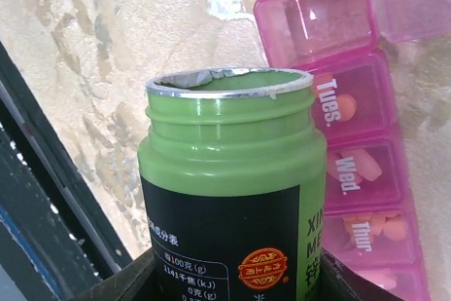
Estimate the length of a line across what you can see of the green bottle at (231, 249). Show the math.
True span ~ 4.4 cm
Edges: (154, 249), (320, 249)
Span in pixels = 320 - 154 = 166 px
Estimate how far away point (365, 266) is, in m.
0.164
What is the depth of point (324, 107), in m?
0.139
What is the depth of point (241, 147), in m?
0.080
